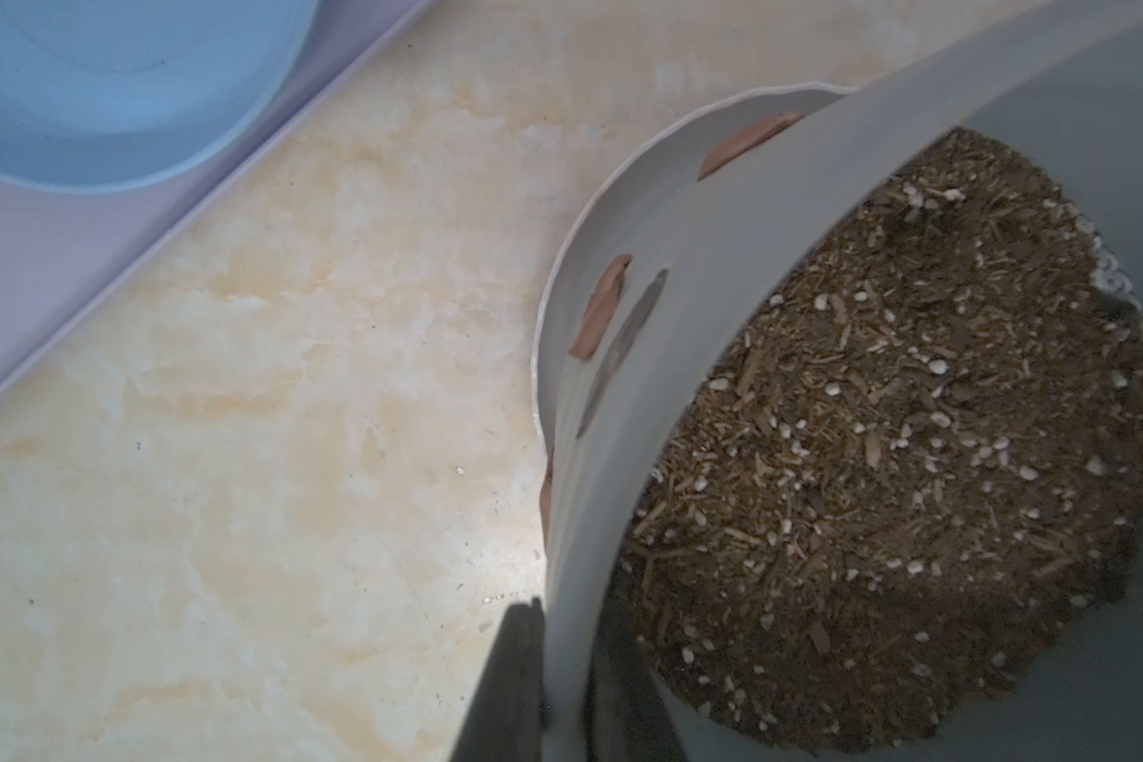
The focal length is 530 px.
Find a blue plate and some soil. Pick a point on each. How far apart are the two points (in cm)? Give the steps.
Blue plate: at (77, 59), depth ≈ 20.6 cm
Soil: at (911, 472), depth ≈ 13.5 cm
Gap in the image plane ≈ 30.6 cm
Depth gap = 20.6 - 13.5 = 7.1 cm
Straight-line distance = sqrt(gap in the image plane^2 + depth gap^2) = sqrt(30.6^2 + 7.1^2) = 31.4 cm
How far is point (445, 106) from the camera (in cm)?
21.4
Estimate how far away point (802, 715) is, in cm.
14.1
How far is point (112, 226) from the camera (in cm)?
22.1
